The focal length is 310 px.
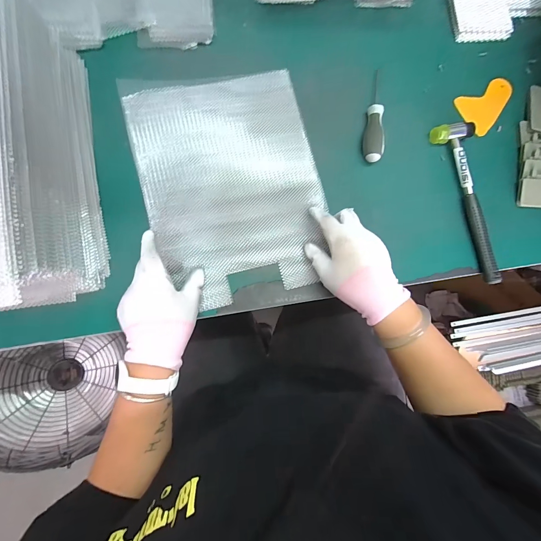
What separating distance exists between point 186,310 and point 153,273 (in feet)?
0.195

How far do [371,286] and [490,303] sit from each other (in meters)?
0.939

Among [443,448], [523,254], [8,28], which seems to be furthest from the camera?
[523,254]

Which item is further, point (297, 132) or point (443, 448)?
point (297, 132)

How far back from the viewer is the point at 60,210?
34.7cm

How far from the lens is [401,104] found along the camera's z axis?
1.623ft

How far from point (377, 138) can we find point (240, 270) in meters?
0.276

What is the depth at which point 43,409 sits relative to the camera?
2.507 ft

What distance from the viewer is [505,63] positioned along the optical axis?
19.67 inches

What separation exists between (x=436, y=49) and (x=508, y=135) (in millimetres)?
185

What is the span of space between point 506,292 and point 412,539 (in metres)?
1.057

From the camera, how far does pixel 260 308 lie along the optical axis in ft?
1.417

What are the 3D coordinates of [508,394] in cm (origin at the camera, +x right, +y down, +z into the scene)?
(70.0, 36.3, 90.4)

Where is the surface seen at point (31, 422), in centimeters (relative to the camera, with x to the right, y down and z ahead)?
(-57.8, 36.9, 74.5)

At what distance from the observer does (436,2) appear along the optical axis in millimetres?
491

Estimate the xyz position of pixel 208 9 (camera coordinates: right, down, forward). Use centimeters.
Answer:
(-8.9, -37.3, 44.1)

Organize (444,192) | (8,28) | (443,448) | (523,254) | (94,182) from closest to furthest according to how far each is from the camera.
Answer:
(443,448), (8,28), (94,182), (444,192), (523,254)

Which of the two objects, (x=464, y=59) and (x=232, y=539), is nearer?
(x=232, y=539)

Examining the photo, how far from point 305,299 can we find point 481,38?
51.0cm

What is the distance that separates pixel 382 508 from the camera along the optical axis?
0.224 m

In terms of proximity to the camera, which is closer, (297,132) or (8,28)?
(8,28)

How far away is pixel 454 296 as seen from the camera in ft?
3.643

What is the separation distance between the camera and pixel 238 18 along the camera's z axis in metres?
0.481
